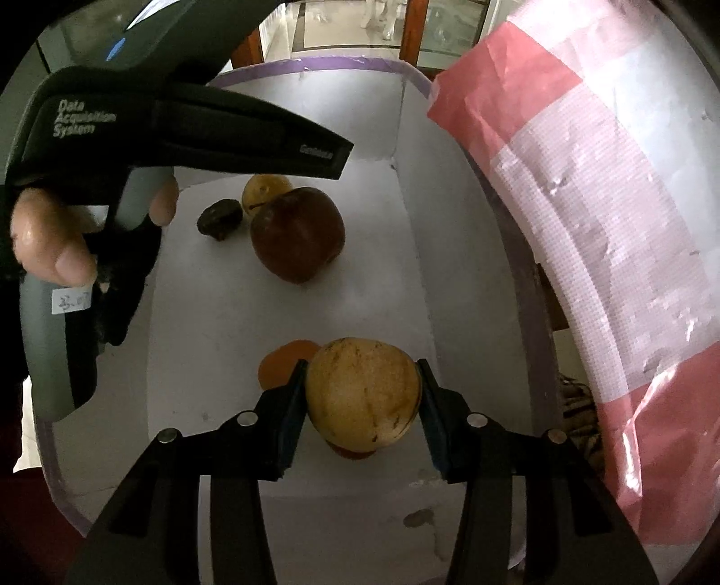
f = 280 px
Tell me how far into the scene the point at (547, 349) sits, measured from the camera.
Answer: 0.083m
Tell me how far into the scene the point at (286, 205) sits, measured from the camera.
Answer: 0.163m
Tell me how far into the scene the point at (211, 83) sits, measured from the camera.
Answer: 0.150m
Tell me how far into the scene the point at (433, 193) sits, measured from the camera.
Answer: 0.177m
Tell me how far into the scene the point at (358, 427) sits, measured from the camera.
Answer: 0.087m
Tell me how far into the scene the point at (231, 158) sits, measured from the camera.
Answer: 0.060m
